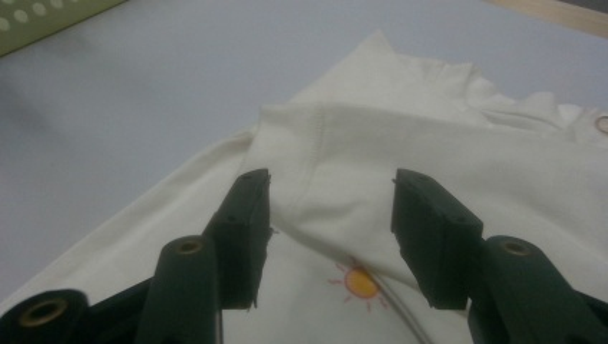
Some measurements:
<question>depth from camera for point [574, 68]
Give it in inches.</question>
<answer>9.3 in</answer>
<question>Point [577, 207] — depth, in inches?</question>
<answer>6.1 in</answer>
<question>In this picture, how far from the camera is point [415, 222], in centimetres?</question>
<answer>8.5 cm</answer>
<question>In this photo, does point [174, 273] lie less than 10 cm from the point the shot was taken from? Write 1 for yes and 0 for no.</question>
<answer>1</answer>
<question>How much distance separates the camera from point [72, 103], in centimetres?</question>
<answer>22.8 cm</answer>
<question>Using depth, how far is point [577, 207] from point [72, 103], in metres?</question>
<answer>0.323 m</answer>
